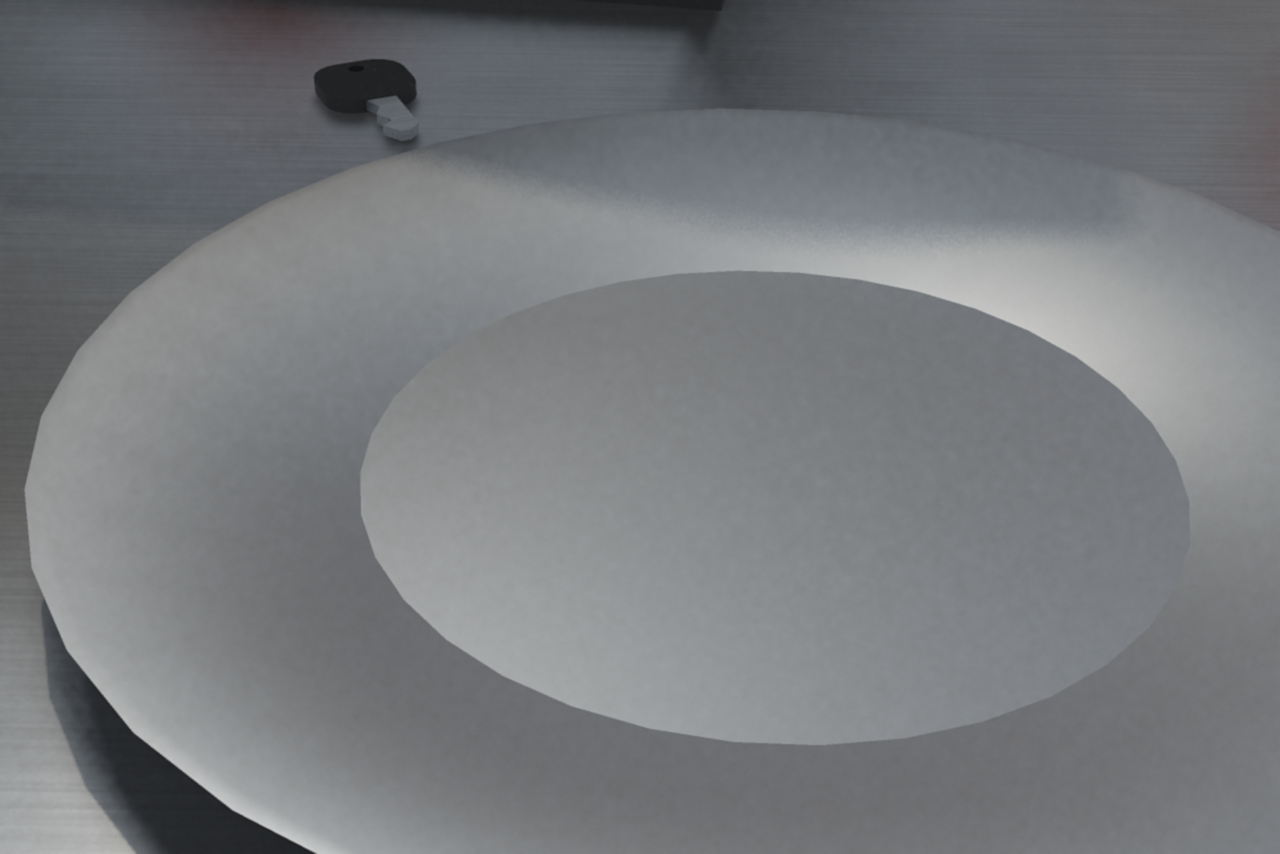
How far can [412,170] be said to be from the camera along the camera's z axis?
0.412 metres

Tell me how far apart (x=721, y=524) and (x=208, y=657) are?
0.293 feet

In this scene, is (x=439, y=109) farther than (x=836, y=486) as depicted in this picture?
Yes

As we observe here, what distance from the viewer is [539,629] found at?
304mm

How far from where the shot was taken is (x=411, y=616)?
0.305m

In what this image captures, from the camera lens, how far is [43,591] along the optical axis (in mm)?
290

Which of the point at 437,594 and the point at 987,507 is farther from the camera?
the point at 987,507

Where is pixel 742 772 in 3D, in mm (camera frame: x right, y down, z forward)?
(14, 48, 273)

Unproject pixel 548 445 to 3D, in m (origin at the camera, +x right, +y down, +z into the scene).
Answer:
(-0.016, 0.003, 0.347)

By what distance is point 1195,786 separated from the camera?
0.865 ft

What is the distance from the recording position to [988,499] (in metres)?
0.334

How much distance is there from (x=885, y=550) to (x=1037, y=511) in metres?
0.029

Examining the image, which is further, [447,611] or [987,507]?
[987,507]

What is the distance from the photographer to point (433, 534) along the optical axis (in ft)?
1.063

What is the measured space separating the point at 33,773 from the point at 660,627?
0.094 metres

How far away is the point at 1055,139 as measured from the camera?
0.465 m

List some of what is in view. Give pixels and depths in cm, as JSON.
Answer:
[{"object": "key", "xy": [371, 93], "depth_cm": 47.5}]

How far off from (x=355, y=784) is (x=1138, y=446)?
15.9 centimetres
